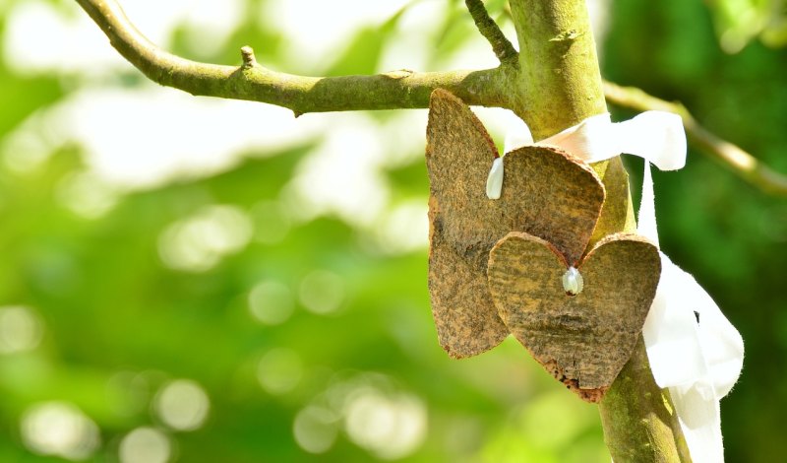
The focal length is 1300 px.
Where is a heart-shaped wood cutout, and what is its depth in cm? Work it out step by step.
Pixel: (485, 221)
Edge pixels: (457, 357), (509, 154)
Span in pixels = sqrt((509 - 457)^2 + (357 - 154)^2) = 210 px
Physical span: about 6.3 cm
Depth = focal length * physical span / span in pixels = 1300 * 6.3 / 210 = 39.0 cm
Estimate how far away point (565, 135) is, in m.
0.375
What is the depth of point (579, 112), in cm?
38.1
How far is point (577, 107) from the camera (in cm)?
38.1
